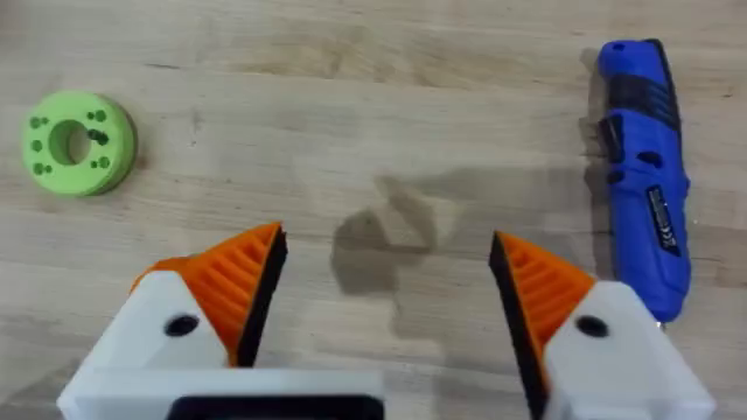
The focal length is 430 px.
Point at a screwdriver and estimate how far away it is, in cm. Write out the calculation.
Pixel: (641, 175)
Edges: (631, 40), (661, 321)
Apparent span = √((661 - 631)² + (321 - 40)²) = 283 px
True span ≈ 20.2 cm
Distance = focal length × true span / apparent span = 430 × 20.2 / 283 = 30.7 cm
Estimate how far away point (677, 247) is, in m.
0.296
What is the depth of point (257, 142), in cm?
36.1
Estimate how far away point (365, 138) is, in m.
0.354
